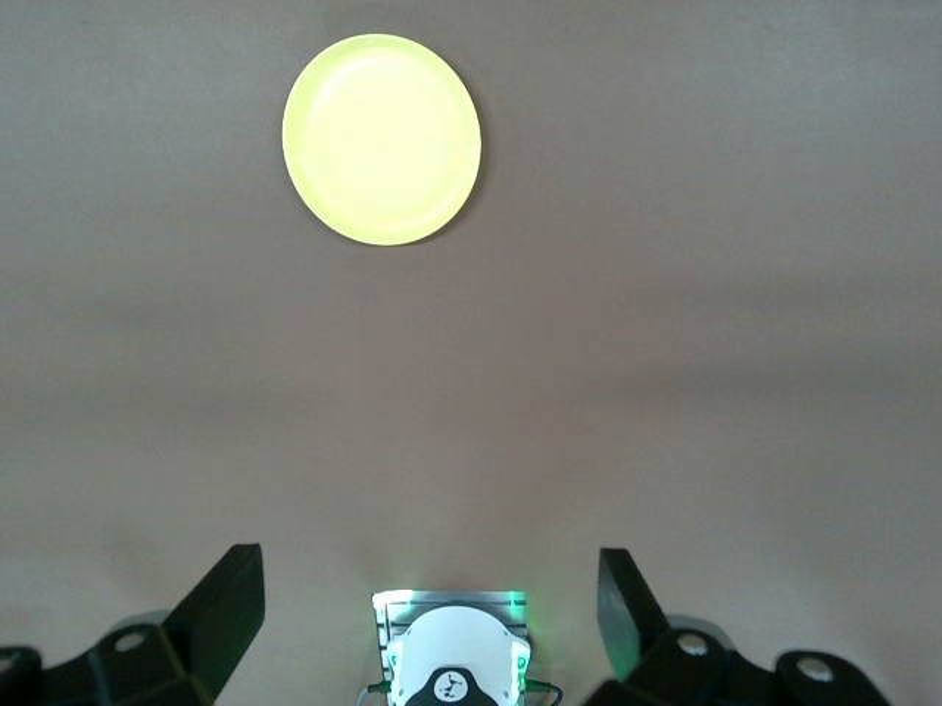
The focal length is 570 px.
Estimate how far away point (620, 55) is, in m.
0.51
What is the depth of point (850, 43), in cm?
49.6
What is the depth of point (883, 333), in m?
0.58
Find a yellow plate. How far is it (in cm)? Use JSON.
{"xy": [380, 131], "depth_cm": 53.3}
